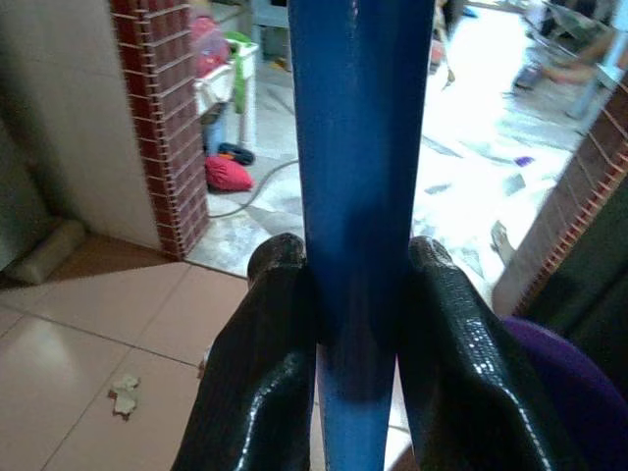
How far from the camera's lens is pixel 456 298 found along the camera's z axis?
6.9cm

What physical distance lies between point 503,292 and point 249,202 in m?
0.817

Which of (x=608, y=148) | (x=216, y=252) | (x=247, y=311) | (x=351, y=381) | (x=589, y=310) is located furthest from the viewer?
(x=216, y=252)

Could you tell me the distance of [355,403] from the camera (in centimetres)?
9.7

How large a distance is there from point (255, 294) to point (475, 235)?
1369 mm

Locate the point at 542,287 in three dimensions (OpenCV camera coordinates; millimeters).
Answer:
(510, 129, 892)

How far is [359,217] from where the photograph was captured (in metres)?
0.068

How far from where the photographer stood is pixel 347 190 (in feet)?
0.217

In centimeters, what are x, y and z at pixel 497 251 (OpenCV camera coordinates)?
(58.4, 7.1, 126.7)

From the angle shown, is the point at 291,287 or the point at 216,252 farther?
the point at 216,252

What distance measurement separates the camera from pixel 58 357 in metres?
0.889

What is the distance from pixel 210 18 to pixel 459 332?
1.262m

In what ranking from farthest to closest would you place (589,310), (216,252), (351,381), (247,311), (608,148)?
(216,252)
(589,310)
(608,148)
(351,381)
(247,311)

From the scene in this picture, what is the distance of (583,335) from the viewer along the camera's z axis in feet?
2.957

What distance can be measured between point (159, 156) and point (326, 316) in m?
0.926

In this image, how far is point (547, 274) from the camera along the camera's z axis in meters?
0.870

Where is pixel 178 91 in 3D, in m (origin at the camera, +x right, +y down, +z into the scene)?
(-0.306, -0.309, 0.893)

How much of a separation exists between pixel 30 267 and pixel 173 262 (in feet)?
1.095

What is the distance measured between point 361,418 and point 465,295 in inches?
1.96

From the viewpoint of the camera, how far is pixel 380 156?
6.4 centimetres

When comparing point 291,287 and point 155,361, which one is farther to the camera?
point 155,361

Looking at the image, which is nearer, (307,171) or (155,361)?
(307,171)

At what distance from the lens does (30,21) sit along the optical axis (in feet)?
2.691
